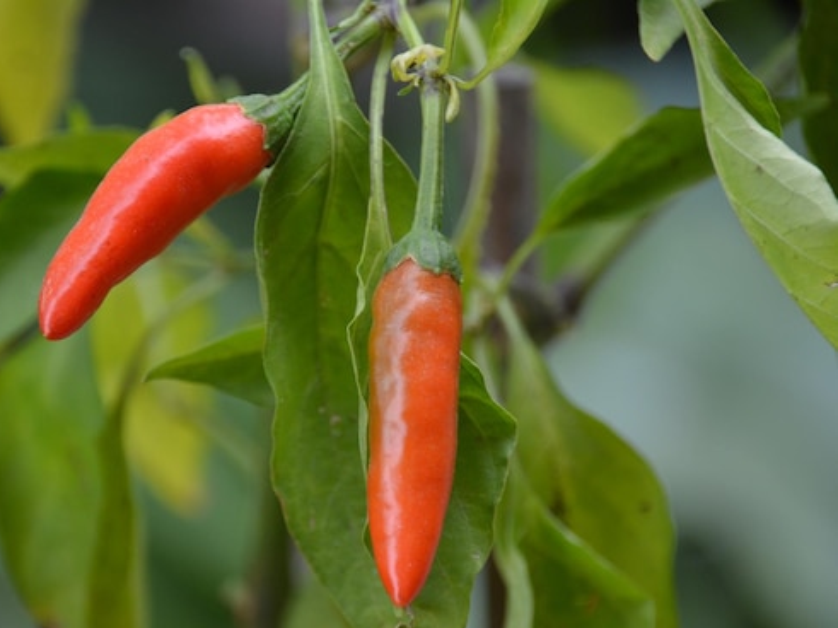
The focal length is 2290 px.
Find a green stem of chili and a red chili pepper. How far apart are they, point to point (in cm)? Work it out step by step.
Green stem of chili: at (430, 152), depth ≈ 35.5 cm
Red chili pepper: at (412, 422), depth ≈ 34.2 cm
Difference in the image plane ≈ 4.2 cm
Depth difference = 35.5 − 34.2 = 1.3 cm
Total distance = √(difference in the image plane² + depth difference²) = √(4.2² + 1.3²) = 4.4 cm
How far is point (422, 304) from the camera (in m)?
0.350
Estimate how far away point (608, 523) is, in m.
0.456
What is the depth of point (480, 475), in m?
0.359
